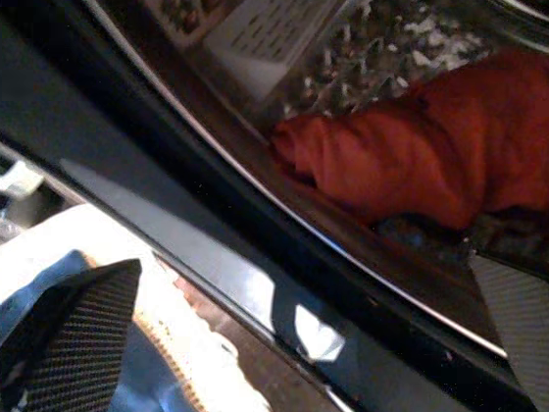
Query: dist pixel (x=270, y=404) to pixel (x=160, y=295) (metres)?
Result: 0.100 m.
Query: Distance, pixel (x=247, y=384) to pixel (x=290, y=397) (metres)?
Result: 0.027 m.
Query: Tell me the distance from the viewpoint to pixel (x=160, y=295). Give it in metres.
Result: 0.258 m.
